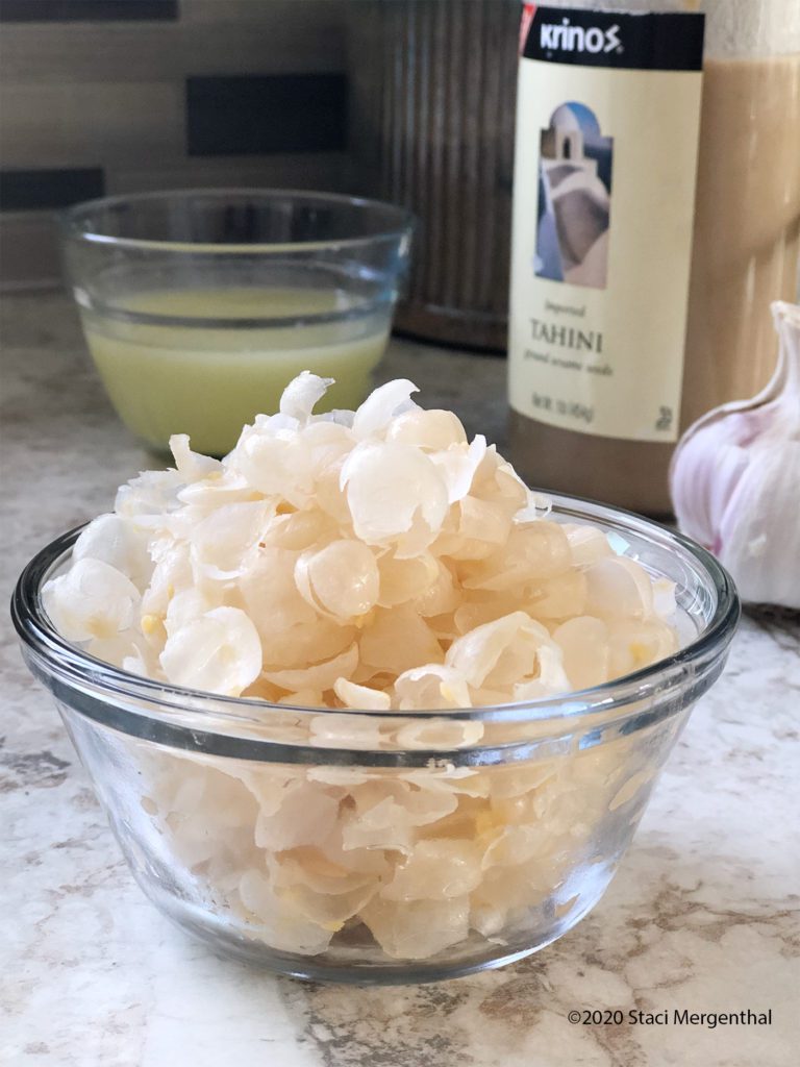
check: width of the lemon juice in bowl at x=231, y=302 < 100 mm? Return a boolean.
True
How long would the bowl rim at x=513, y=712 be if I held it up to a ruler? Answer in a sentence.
Physically, the bowl rim at x=513, y=712 is about 106 mm in length.
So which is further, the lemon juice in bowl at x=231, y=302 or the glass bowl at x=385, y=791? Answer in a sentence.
Seen from the camera, of the lemon juice in bowl at x=231, y=302 and the glass bowl at x=385, y=791 the further one is the lemon juice in bowl.
